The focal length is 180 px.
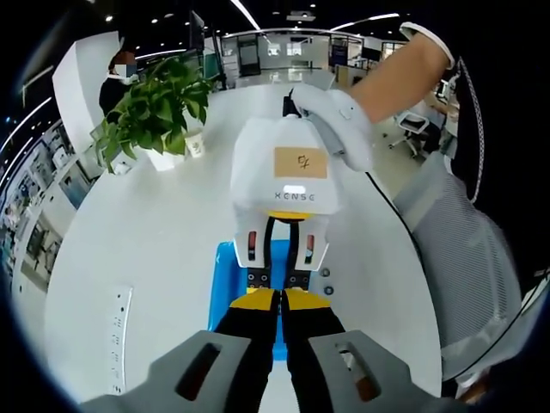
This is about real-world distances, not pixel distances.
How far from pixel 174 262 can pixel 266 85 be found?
5.005 feet

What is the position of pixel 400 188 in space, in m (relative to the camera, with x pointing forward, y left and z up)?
(1.412, -1.140, 0.181)

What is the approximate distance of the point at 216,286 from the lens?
223 mm

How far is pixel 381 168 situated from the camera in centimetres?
161.4

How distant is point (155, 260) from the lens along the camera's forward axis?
0.30m

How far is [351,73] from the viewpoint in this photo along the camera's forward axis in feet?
11.37

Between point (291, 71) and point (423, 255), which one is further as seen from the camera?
point (291, 71)

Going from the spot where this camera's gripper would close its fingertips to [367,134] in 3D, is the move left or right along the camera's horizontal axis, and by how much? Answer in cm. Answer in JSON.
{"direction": "right", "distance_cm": 4.4}

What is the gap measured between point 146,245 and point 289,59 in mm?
6106

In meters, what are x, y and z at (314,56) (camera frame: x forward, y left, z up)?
(4.015, -1.126, 4.587)

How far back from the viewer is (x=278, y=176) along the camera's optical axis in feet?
0.28

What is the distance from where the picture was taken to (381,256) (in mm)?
280

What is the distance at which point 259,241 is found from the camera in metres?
0.16

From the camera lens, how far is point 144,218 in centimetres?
37.6

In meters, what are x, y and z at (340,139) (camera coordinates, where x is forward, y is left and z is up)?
(0.085, -0.032, 0.035)

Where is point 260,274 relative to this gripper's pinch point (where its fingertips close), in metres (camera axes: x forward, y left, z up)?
(0.045, 0.019, -0.003)

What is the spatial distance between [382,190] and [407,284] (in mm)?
234

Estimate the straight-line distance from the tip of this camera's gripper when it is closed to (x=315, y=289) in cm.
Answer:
16.7

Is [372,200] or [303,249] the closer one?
[303,249]

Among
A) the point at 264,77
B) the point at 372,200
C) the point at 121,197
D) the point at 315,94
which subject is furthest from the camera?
the point at 264,77

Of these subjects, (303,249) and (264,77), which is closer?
(303,249)

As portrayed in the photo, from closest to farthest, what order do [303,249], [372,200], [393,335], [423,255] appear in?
[303,249]
[393,335]
[423,255]
[372,200]

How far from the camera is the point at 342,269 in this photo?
0.28 metres

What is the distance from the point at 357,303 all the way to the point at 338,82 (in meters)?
5.27

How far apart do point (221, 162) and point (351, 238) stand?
0.41 metres

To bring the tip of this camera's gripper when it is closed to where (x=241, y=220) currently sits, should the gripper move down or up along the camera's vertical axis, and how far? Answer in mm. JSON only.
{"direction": "up", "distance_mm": 47}

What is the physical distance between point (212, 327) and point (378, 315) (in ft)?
0.79
